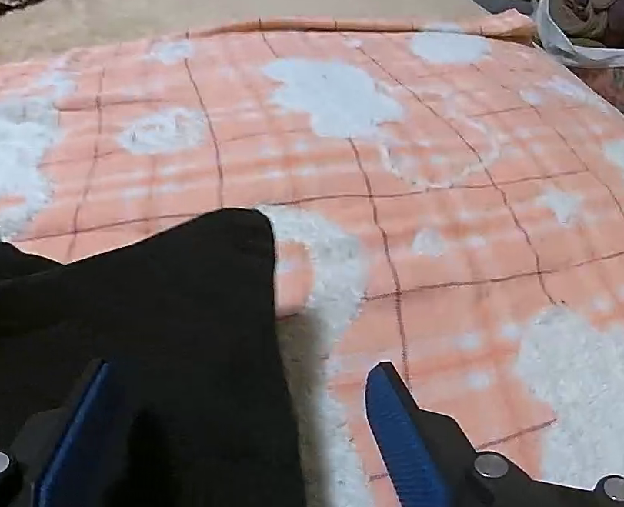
In camera coordinates, the spot at pixel 284,352 has a depth of 7.2 inches.
The estimated distance from the spot at pixel 262,15 to the spot at pixel 482,28 is 9.7 inches.
In terms of distance to the camera, between the spot at pixel 262,15 and the spot at pixel 457,83 the larger belongs to the spot at pixel 262,15.
The actual distance between the spot at pixel 21,18 and the spot at pixel 365,152 is close to 26.1 inches.
